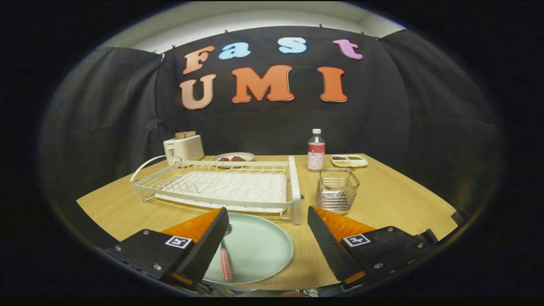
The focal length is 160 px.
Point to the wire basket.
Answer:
(337, 190)

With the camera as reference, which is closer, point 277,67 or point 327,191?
point 327,191

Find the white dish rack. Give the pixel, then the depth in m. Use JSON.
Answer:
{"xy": [220, 185], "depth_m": 0.432}

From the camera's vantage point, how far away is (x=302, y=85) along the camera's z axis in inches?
30.42

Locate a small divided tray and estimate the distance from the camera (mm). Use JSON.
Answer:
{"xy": [348, 160], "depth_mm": 625}

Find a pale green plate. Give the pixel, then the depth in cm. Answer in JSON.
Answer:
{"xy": [259, 246], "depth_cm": 20.8}

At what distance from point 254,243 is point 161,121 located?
1.059 meters

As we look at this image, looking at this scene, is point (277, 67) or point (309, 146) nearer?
point (309, 146)

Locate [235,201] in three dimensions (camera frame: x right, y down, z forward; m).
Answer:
(-0.066, 0.101, 0.267)

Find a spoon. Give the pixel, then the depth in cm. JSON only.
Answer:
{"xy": [225, 260], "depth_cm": 16.4}

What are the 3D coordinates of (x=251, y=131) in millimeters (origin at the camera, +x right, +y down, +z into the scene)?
(-112, -141, 877)

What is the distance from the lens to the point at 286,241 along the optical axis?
0.692ft

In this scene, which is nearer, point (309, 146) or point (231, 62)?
point (309, 146)

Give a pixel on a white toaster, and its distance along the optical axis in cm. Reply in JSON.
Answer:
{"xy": [183, 148], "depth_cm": 61.2}

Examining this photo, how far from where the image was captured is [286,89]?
0.789 meters

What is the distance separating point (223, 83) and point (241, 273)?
970 mm

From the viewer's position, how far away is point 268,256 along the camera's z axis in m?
0.185

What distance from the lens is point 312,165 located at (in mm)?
564

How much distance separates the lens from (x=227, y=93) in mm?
832

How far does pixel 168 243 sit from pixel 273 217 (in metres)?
0.255

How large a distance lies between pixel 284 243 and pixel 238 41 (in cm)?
111.9

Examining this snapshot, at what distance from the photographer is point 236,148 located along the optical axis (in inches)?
36.05

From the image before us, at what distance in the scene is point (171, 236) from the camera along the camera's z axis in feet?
0.225
